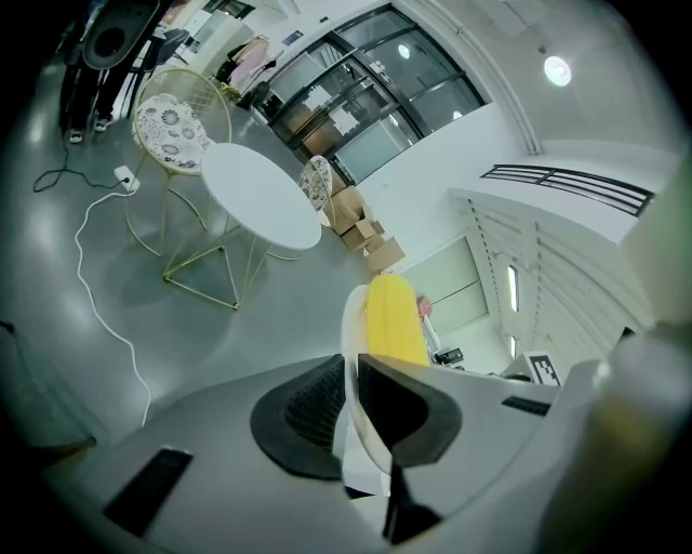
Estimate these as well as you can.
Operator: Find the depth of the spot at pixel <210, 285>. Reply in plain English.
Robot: The z-distance from the camera to the spot at pixel <210, 285> is 74.9 centimeters.
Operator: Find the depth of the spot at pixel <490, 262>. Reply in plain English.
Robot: The z-distance from the camera to the spot at pixel <490, 262> is 364.6 centimeters.
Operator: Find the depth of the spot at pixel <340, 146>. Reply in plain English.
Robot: The z-distance from the camera to the spot at pixel <340, 146> is 312.0 centimeters.
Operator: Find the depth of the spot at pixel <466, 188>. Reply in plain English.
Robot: The z-distance from the camera to the spot at pixel <466, 188> is 254.3 centimeters.
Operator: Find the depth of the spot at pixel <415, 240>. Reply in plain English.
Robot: The z-distance from the camera to the spot at pixel <415, 240> is 381.8 centimeters.
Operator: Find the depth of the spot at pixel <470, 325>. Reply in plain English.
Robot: The z-distance from the camera to the spot at pixel <470, 325> is 492.4 centimeters.
